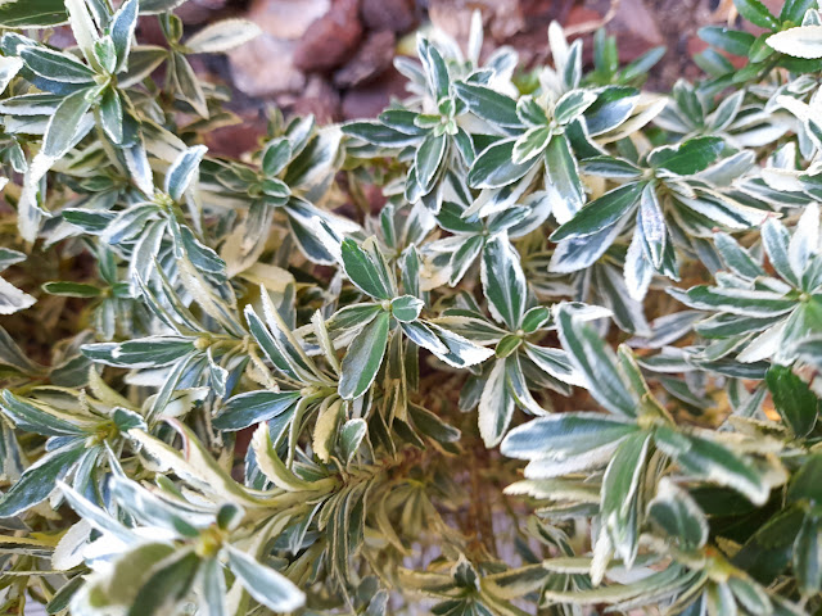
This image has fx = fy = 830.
### is the green leaf @ (x=565, y=435) closer than 90 mm to the camera
True or false?
False.

### From this vantage point, how far off is the rock @ (x=266, y=67) (mm)?
406 mm or so.

### Depth comparison between the spot at (x=257, y=517) and the spot at (x=281, y=89): which is farther?
the spot at (x=281, y=89)

### Is the spot at (x=398, y=411) nearer to the point the photo was taken from than the spot at (x=415, y=81)? True or false?
True.

